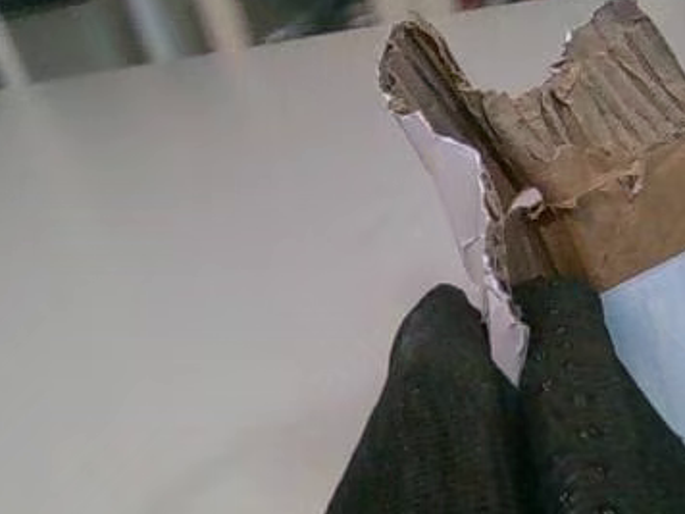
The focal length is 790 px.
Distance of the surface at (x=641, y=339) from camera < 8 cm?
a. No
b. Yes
a
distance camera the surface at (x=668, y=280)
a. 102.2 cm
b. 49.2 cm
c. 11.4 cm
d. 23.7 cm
c
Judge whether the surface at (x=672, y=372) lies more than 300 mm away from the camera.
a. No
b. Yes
a
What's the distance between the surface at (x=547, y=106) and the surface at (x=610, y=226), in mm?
22 mm
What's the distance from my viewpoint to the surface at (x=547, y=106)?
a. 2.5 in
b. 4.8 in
b
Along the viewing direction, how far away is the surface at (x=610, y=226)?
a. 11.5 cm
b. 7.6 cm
a
